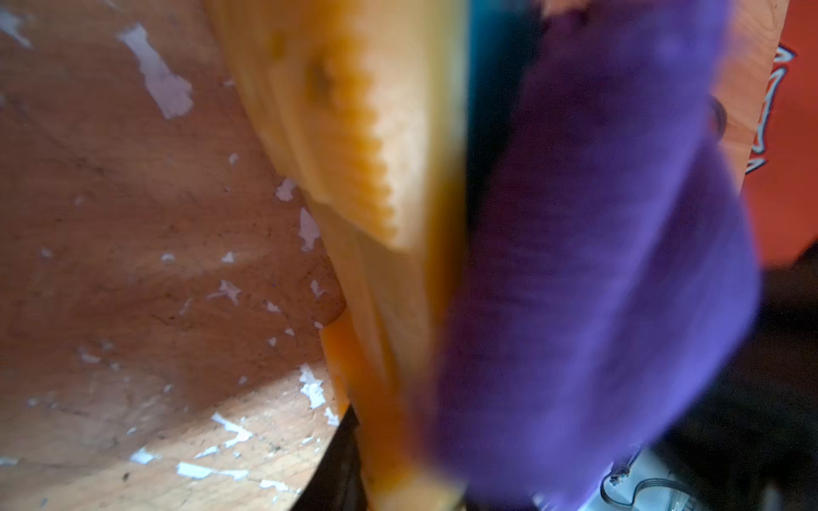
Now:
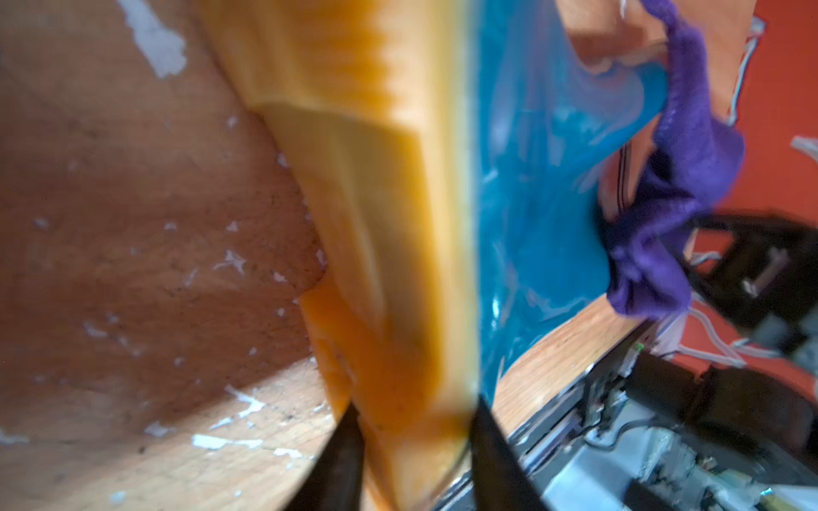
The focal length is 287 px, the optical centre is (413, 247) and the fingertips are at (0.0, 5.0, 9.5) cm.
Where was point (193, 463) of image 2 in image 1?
[176, 492]
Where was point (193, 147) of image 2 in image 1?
[193, 182]
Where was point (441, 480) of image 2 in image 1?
out of view
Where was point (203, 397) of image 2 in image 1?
[189, 425]
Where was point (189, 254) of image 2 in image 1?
[184, 284]
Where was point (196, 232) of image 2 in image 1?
[192, 262]
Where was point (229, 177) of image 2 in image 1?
[227, 210]
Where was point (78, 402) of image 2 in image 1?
[67, 426]
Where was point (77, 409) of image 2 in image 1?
[66, 432]
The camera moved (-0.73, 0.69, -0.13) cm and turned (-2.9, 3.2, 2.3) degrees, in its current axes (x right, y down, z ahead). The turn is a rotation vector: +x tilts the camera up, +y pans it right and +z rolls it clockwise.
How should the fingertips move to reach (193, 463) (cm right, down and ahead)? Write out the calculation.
Same point in image 1: (176, 492)
Lens distortion: small
Corrected for the turn = (176, 492) rotated by (2.9, -3.2, -2.3) degrees = (169, 488)
Disparity in y = 488 - 463 = 25 px
Pixels from centre = 488 - 247 = 241 px
Depth = (focal length × move down - pixels from centre × move ahead) / disparity = (287 × 0.69 - 241 × (-0.13)) / 25 = (198.03 - (-31.33)) / 25 = 229.36 / 25 = 9.2 cm
Right of the camera ≈ -7.1 cm
Down from the camera ≈ 6.5 cm
Offset = (right, down, depth) - fingertips = (-7.1, 6.5, 9.2) - (0.0, 5.0, 9.5) = (-7.1, 1.5, -0.3) cm
Between the fingers? no
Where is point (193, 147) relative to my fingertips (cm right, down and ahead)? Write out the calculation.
Same point in image 1: (193, 182)
Lens distortion: small
Corrected for the turn = (193, 182) rotated by (2.9, -3.2, -2.3) degrees = (160, 173)
Disparity in x = 160 - 193 = -33 px
Pixels from centre = 160 - 413 = -253 px
Depth = (focal length × move right - pixels from centre × move ahead) / disparity = (287 × (-0.73) - (-253) × (-0.13)) / (-33) = (-209.51 - 32.89) / (-33) = -242.4 / (-33) = 7.3 cm
Right of the camera ≈ -5.7 cm
Down from the camera ≈ -2.4 cm
Offset = (right, down, depth) - fingertips = (-5.7, -2.4, 7.3) - (0.0, 5.0, 9.5) = (-5.7, -7.4, -2.2) cm
Between the fingers? no
